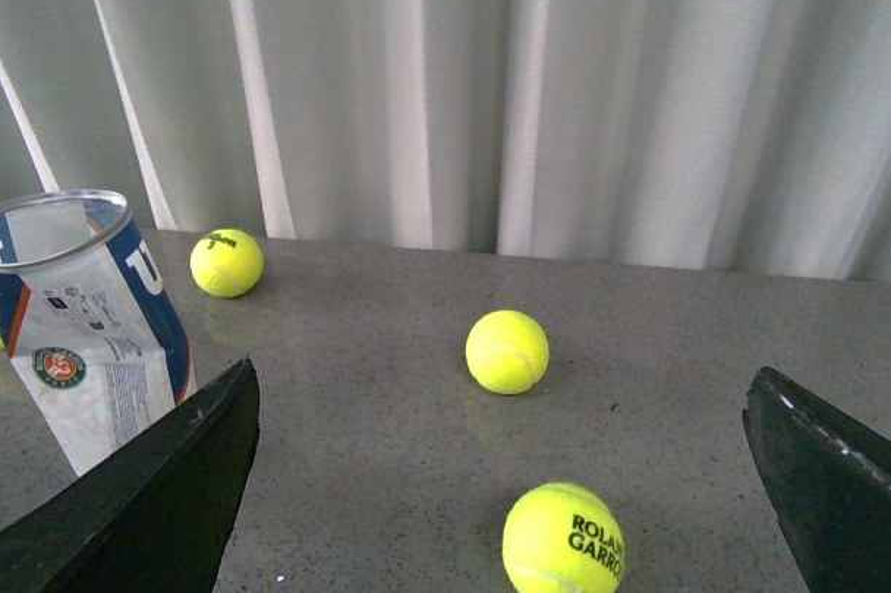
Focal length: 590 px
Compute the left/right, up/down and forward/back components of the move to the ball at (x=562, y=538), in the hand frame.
right by 0.053 meters, down by 0.213 meters, forward by 0.111 meters
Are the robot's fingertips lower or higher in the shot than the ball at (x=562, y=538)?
higher
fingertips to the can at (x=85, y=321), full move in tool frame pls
left by 0.178 meters, down by 0.097 meters, forward by 0.143 meters
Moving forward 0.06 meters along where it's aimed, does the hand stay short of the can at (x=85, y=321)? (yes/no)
yes
